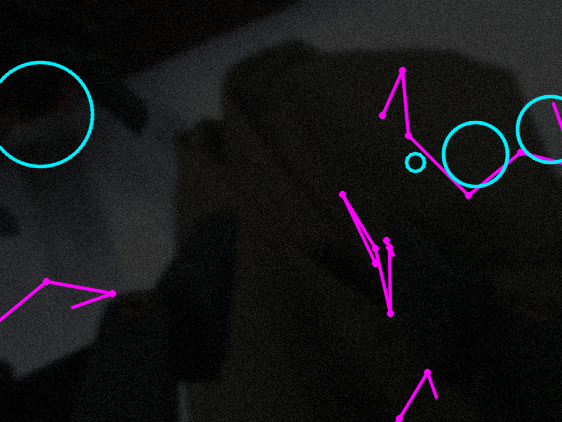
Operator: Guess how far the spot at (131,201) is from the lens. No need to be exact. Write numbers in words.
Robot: Ten inches.
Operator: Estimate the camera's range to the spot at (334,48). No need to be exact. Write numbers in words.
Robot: Twelve inches.
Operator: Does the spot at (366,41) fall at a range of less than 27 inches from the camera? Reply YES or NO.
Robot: YES.
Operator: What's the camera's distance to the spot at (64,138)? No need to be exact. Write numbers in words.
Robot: Twelve inches.
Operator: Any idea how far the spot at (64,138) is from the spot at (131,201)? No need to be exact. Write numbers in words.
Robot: Four inches.
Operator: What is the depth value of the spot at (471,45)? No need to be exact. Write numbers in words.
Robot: Twelve inches.
